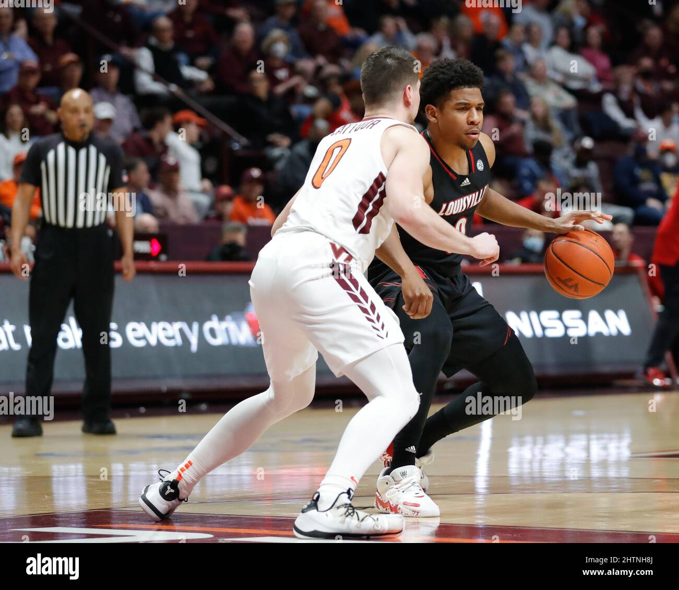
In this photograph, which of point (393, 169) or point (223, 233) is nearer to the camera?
point (393, 169)

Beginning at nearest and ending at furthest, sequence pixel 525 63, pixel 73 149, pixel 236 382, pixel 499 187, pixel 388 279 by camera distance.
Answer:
pixel 388 279
pixel 73 149
pixel 236 382
pixel 499 187
pixel 525 63

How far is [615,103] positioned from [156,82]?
8818mm

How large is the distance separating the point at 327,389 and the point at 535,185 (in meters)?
6.44

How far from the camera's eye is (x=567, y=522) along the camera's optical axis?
4.92 m

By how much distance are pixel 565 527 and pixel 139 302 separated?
7.32m

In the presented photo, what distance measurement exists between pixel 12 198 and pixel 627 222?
28.5ft

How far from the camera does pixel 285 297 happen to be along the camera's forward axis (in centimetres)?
470

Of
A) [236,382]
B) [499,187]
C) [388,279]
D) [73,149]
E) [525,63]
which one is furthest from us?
[525,63]

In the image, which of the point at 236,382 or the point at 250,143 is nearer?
the point at 236,382

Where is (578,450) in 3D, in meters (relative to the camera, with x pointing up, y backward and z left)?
(-1.04, -8.04, -1.60)

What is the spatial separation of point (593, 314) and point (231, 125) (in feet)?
19.3

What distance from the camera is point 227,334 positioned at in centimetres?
1191

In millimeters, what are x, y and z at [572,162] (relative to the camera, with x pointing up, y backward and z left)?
(2107, -19172, -3711)

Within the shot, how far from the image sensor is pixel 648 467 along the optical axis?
695cm

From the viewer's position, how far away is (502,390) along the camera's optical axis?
6188 millimetres

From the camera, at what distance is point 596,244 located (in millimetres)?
6414

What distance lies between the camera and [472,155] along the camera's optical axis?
20.4ft

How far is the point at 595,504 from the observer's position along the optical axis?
5508mm

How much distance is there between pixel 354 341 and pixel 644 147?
1631 centimetres

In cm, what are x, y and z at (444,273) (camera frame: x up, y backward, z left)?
(11, -619, -54)

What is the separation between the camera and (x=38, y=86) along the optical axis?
50.3ft

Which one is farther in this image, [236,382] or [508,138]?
[508,138]
